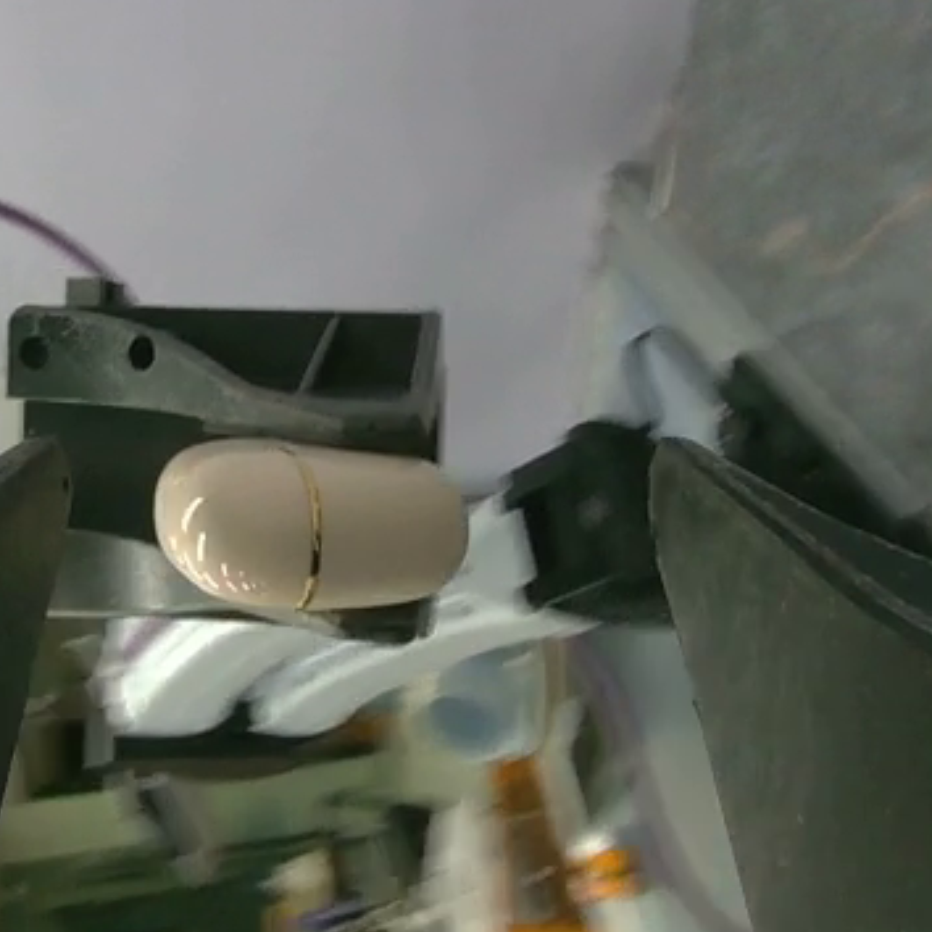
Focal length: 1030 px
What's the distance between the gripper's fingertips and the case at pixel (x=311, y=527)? 11 millimeters.
